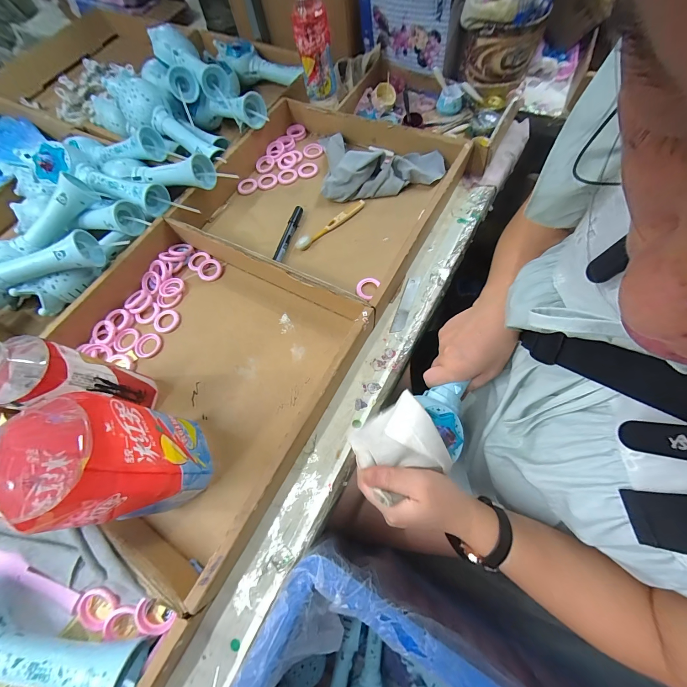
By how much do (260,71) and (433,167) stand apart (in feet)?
1.505

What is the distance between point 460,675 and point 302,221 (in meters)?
0.571

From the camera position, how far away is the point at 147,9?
29.78 inches

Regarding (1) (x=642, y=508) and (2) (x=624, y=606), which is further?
(2) (x=624, y=606)

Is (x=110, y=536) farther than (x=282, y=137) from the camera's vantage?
No

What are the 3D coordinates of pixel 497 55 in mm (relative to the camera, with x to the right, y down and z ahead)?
(266, -498, 503)

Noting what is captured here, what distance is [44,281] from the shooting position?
0.410 metres

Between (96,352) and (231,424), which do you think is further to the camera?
(96,352)

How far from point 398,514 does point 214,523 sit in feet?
0.678

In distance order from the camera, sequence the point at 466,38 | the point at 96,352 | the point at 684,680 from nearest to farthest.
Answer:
the point at 684,680 < the point at 96,352 < the point at 466,38

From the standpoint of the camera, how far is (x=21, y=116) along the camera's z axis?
628mm

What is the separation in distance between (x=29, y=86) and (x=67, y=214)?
0.841 meters

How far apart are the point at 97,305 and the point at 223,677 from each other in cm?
46.9

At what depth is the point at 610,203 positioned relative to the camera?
20.4 cm

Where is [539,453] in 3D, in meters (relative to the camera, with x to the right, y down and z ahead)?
(0.174, 0.098, 0.259)

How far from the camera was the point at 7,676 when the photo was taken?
0.231m

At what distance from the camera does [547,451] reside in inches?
9.87

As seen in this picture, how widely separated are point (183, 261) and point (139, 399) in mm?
229

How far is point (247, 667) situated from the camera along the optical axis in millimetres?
252

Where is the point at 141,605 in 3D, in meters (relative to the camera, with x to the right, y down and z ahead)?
(-0.184, 0.239, 0.265)

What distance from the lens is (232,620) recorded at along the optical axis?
289mm

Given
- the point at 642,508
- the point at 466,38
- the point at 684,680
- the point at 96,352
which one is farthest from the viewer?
the point at 466,38

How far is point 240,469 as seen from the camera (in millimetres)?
336
